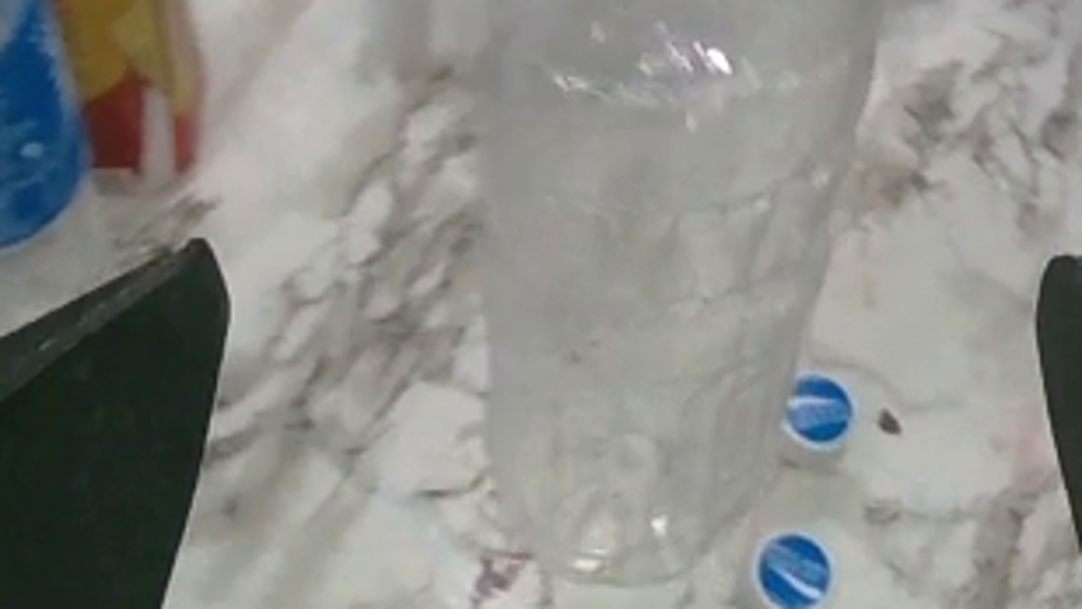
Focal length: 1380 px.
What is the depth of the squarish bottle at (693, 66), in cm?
22.1
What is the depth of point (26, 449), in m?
0.105
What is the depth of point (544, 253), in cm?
23.3
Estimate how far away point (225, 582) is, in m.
0.430
